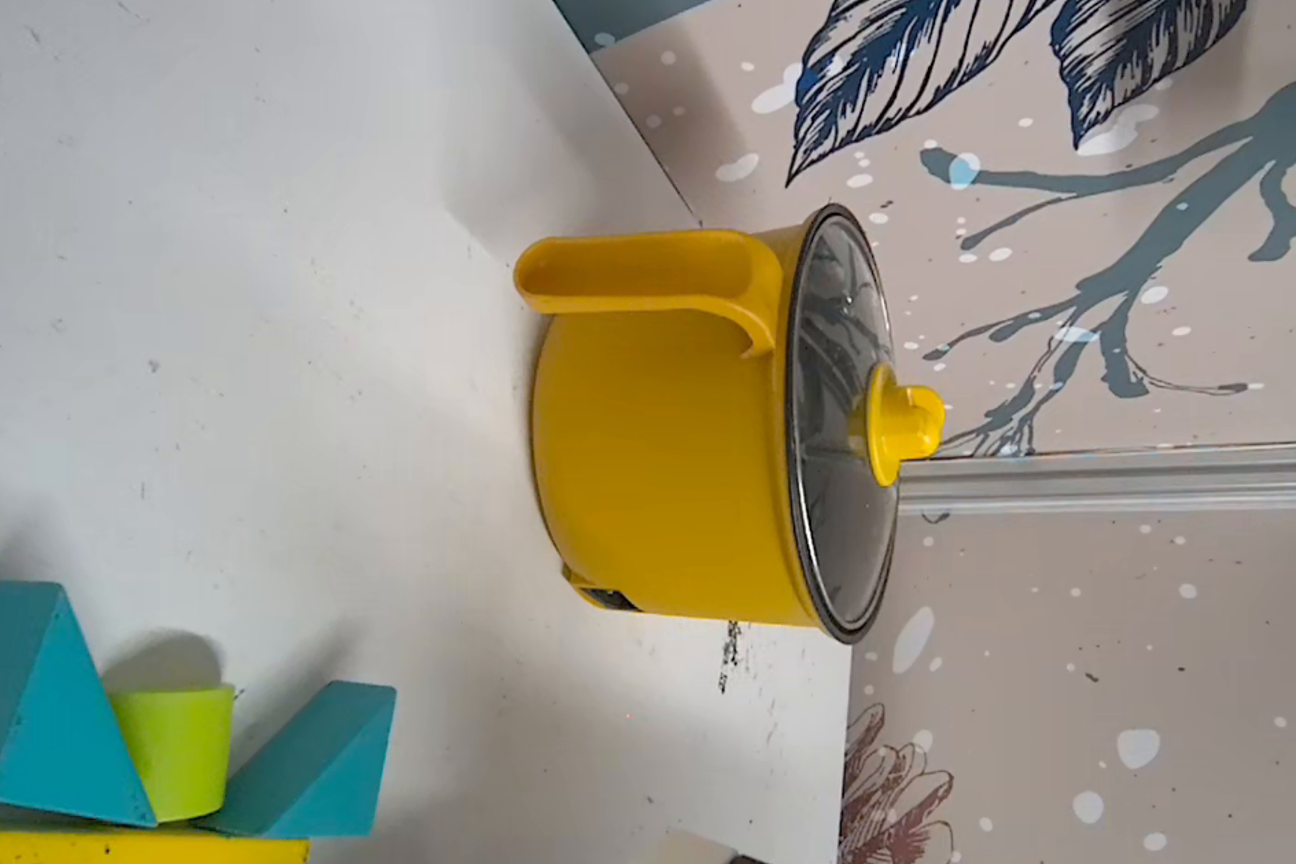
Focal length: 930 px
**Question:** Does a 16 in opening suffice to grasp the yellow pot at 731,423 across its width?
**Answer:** yes

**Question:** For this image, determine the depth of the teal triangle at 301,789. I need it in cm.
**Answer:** 25.3 cm.

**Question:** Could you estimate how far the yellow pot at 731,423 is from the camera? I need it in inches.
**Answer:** Approximately 13.4 in.

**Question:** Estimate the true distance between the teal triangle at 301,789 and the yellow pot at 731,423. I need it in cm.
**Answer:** The distance is about 18.3 cm.

